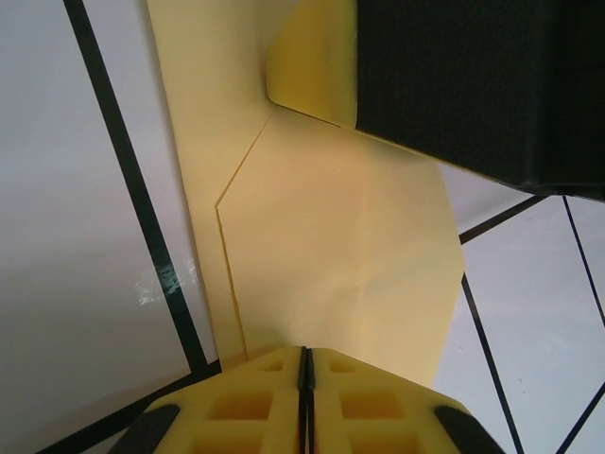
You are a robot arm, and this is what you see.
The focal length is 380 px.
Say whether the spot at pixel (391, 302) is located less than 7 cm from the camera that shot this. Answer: no
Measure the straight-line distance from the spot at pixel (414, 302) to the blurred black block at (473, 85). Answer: 7.9 cm
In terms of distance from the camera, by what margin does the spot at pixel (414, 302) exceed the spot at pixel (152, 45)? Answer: 3.3 cm
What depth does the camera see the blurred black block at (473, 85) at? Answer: 6.2 cm
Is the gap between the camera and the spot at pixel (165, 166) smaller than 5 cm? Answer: no
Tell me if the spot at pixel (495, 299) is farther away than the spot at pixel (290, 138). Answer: yes
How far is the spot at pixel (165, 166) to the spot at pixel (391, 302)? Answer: 7.8 cm
